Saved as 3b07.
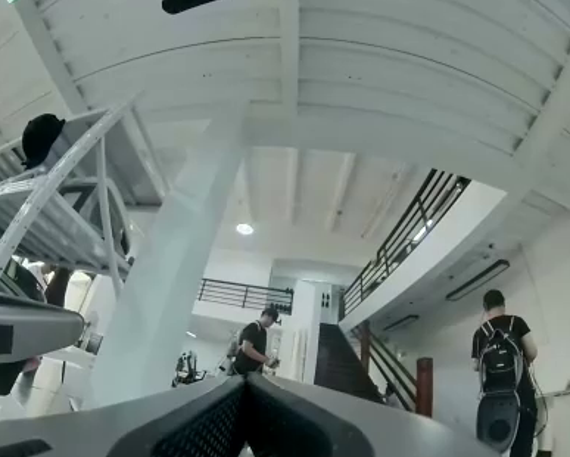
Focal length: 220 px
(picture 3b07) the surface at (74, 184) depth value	0.65 m
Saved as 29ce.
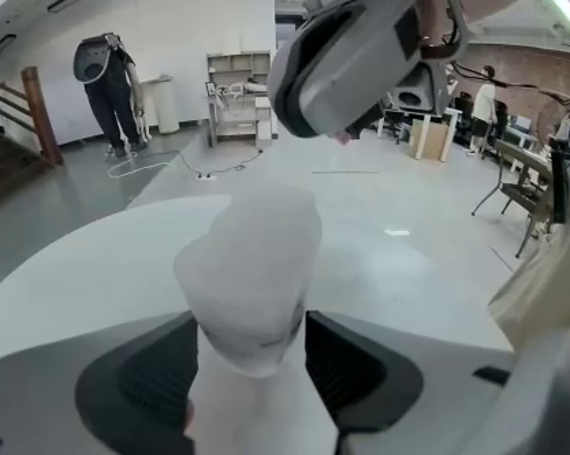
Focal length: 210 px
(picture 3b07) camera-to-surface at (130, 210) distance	1.09 m
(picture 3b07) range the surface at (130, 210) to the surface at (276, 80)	1.30 m
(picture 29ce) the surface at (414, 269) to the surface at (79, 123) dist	4.43 m
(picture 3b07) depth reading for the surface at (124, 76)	1.36 m
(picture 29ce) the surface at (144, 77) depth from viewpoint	2.15 m
